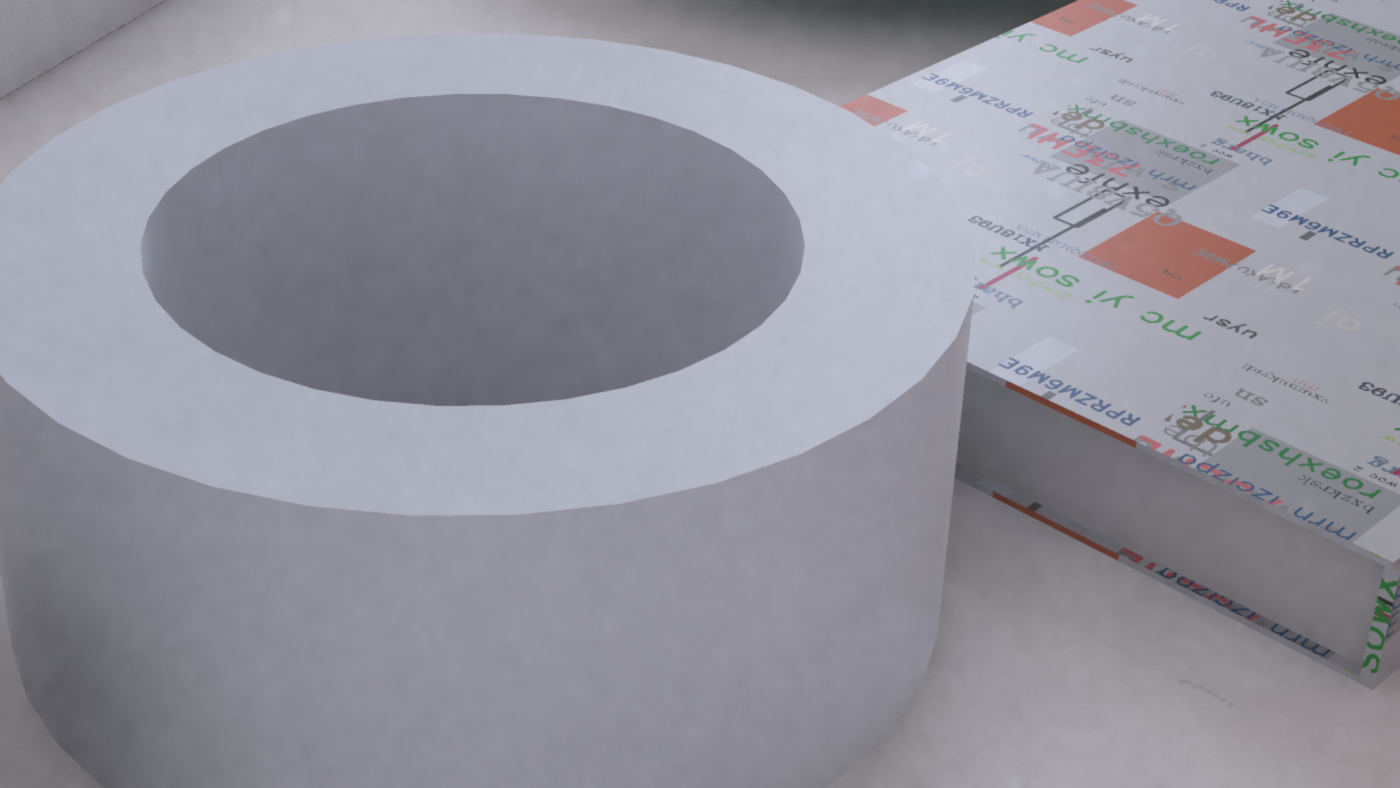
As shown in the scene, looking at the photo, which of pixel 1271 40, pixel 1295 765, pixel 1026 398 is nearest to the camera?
pixel 1295 765

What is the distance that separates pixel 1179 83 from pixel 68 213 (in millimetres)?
192

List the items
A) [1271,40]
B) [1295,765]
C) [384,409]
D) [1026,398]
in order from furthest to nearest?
1. [1271,40]
2. [1026,398]
3. [1295,765]
4. [384,409]

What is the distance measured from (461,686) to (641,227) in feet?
0.301

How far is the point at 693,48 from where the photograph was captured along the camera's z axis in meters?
0.441

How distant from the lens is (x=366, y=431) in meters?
0.238

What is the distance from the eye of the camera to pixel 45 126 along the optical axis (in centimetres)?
40.4

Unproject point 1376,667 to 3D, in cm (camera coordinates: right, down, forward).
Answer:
(8.1, 3.3, 28.4)

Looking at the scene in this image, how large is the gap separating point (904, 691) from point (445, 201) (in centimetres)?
9.1

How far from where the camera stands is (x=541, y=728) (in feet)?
0.791

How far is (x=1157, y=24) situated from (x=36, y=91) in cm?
19.5

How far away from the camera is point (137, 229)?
0.273m

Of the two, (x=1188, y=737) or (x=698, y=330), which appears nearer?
(x=1188, y=737)

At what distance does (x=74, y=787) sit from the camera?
26.3 cm

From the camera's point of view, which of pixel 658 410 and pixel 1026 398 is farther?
pixel 1026 398

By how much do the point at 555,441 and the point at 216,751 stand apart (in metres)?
0.049

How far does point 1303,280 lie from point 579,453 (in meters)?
0.139

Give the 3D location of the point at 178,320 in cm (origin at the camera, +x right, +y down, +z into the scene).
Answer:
(-6.4, -0.9, 29.0)

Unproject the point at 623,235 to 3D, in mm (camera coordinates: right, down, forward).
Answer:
(-10, -21, 314)

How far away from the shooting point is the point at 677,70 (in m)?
0.315

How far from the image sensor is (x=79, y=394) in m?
0.242

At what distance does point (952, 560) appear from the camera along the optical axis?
0.305 m

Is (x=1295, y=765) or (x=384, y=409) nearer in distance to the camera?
(x=384, y=409)
